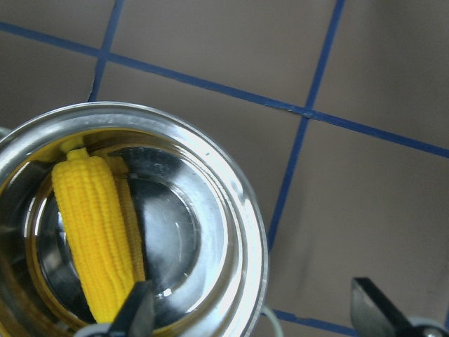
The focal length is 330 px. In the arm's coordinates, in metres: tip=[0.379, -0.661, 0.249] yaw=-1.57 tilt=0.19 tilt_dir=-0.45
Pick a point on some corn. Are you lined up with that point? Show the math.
Corn: pixel (86, 196)
Where the gripper would land: (224, 235)
Offset right in the image ~ -0.127 m
Offset up in the image ~ 0.045 m
Image right, in the arm's axes = (cos(yaw), sin(yaw)) = (cos(-1.57), sin(-1.57)) = (0.001, -1.000)
Image up, in the arm's axes = (-sin(yaw), cos(yaw)) = (1.000, 0.001)
Move = offset right * image right + offset up * image up = -0.127 * (0.001, -1.000) + 0.045 * (1.000, 0.001) = (0.045, 0.127) m
Target = tip + move = (0.379, -0.661) + (0.045, 0.127) = (0.424, -0.534) m
Length of the move = sqrt(0.045**2 + 0.127**2) = 0.135 m
Lined up (within 0.02 m)? 0.135 >= 0.02, so no
